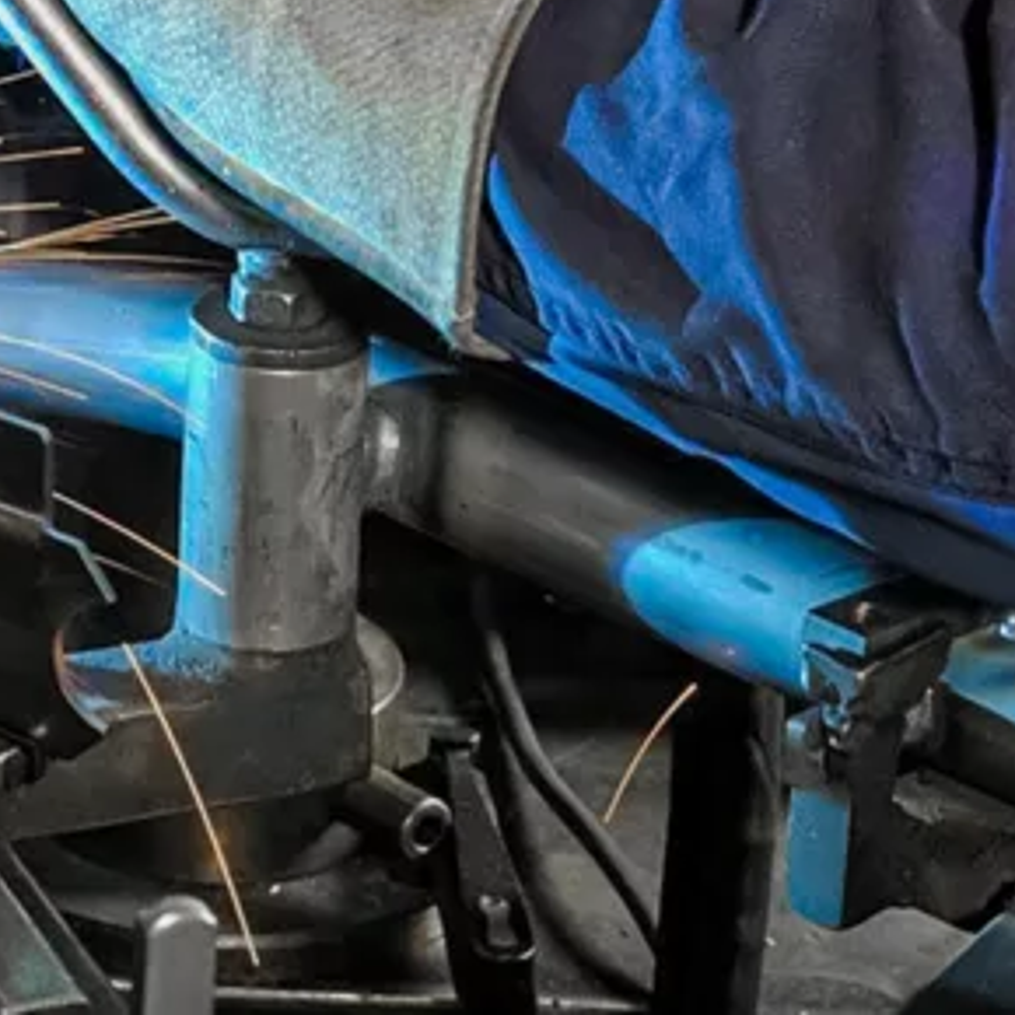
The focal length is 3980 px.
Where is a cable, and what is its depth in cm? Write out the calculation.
Position in the image: (551, 771)
Edge pixels: (470, 582), (656, 953)
Apparent span = √((656 − 470)² + (953 − 582)²) = 415 px
Actual span ≈ 15.3 cm
Distance from the camera = focal length × actual span ÷ apparent span = 3980 × 15.3 ÷ 415 = 146.7 cm
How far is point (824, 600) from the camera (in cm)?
106.9
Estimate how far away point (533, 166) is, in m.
1.041
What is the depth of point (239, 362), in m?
1.087
